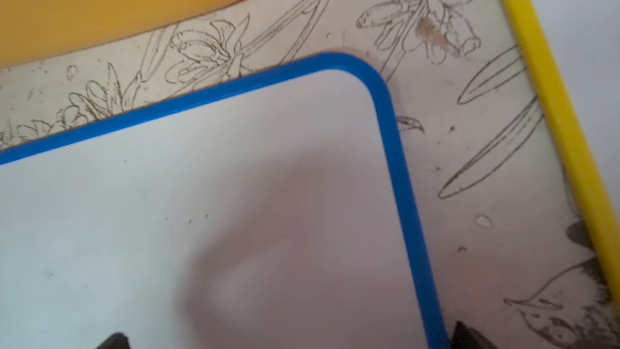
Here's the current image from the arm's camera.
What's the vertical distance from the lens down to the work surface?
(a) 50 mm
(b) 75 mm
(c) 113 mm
(c) 113 mm
